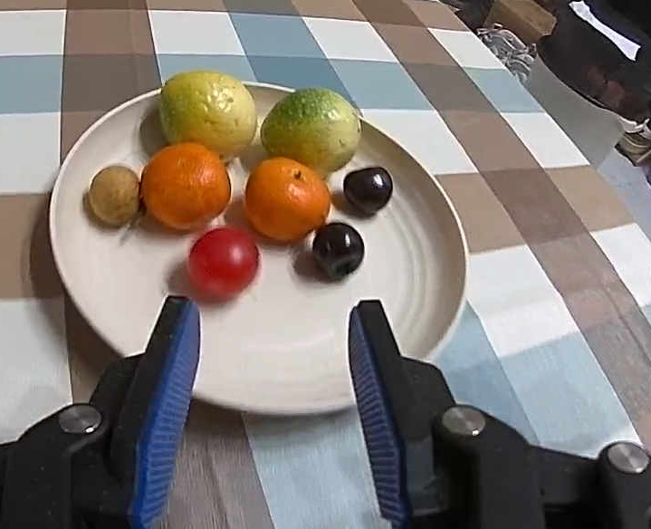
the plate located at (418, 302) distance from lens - 27.0 centimetres.
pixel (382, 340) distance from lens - 11.2 centimetres.
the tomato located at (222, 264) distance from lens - 22.8 centimetres.
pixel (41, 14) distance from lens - 34.8 centimetres.
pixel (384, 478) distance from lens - 8.7 centimetres.
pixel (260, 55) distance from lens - 38.6 centimetres.
